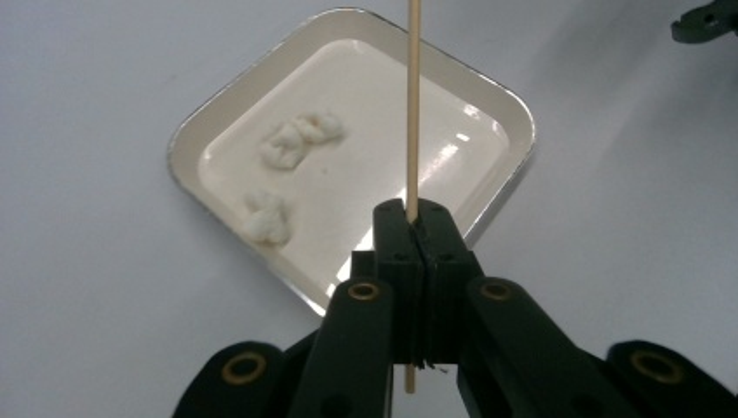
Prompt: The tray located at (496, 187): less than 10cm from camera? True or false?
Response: false

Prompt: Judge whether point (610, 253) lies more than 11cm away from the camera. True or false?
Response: true

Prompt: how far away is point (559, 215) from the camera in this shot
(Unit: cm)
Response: 19.4cm

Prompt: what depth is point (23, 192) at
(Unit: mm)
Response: 202mm

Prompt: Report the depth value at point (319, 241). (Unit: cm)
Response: 18.8cm

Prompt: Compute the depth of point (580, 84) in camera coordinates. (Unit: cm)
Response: 22.9cm

